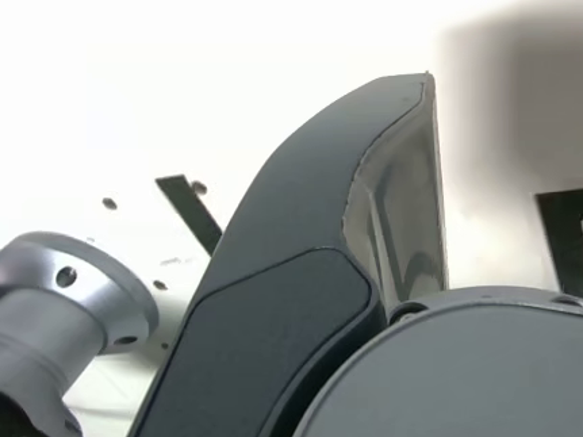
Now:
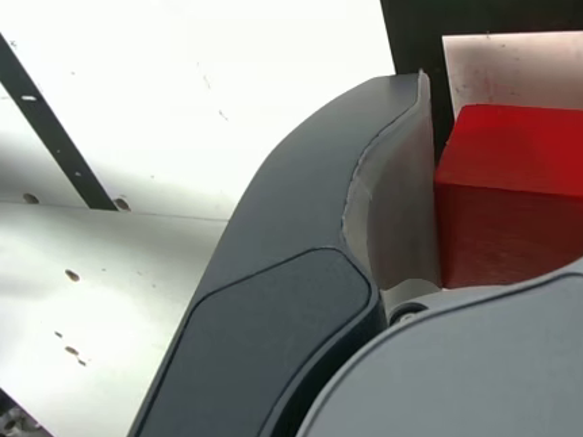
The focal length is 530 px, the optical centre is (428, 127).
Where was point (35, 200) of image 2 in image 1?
hidden
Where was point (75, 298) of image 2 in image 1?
hidden
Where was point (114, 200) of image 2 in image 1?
hidden
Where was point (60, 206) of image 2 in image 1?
hidden
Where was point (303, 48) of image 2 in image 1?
[475, 234]
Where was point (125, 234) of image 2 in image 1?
hidden
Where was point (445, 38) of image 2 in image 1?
out of view
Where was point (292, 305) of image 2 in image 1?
on the gripper
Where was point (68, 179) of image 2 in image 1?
hidden
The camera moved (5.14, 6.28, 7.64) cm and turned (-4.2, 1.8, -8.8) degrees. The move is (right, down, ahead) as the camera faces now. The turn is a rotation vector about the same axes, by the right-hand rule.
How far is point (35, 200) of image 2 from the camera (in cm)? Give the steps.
Same point in image 1: hidden, so can't triangulate
Depth by eye: about 28.7 cm
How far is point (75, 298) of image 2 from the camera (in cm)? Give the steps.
Same point in image 1: hidden, so can't triangulate
Depth by eye: about 34.6 cm
